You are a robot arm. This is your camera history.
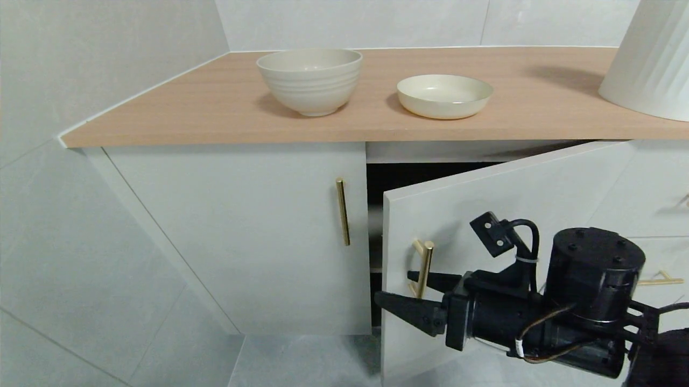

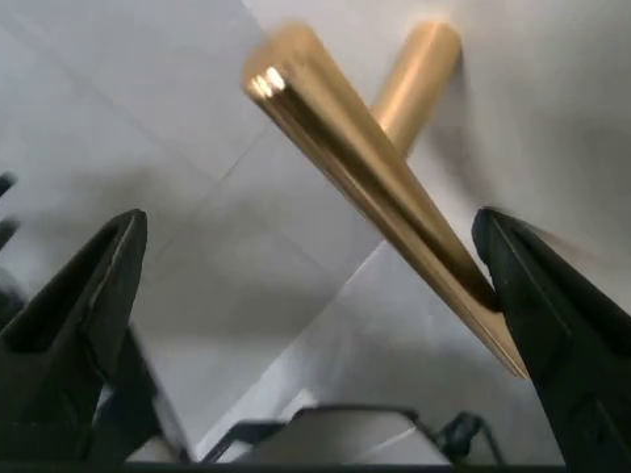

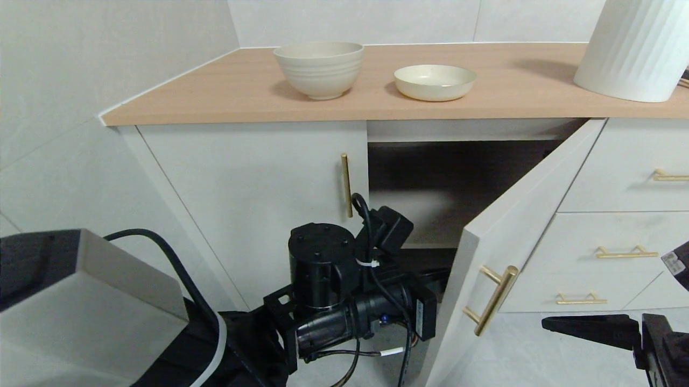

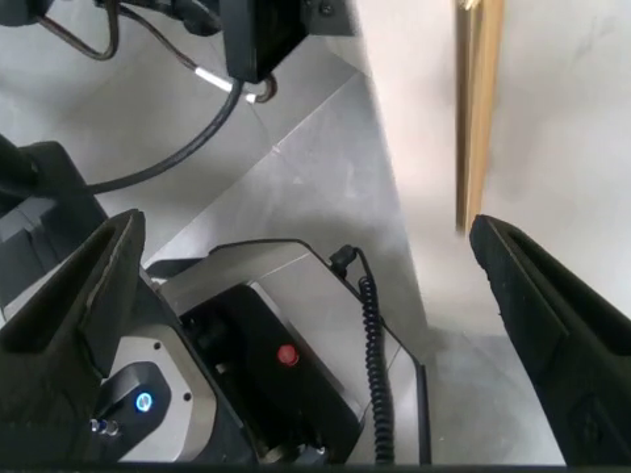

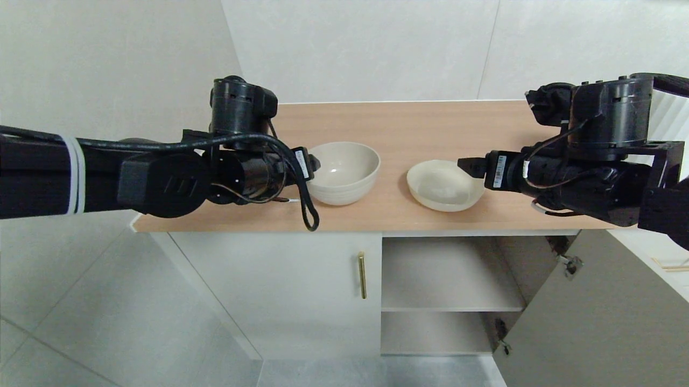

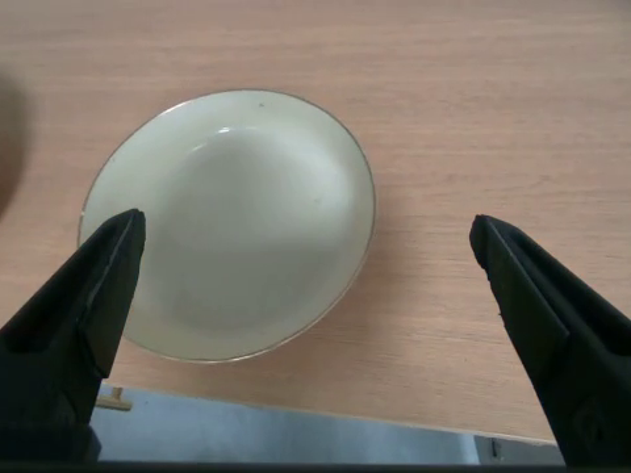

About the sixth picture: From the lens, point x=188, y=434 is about 35.1 inches away.
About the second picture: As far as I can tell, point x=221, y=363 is 33.0 inches from the camera.
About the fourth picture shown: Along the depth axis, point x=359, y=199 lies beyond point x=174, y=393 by 13.5 inches.
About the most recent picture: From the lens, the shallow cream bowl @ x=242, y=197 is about 8.8 inches away.
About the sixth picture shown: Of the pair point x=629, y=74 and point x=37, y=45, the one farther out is point x=37, y=45.
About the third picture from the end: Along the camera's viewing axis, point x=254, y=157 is 38.4 inches out.
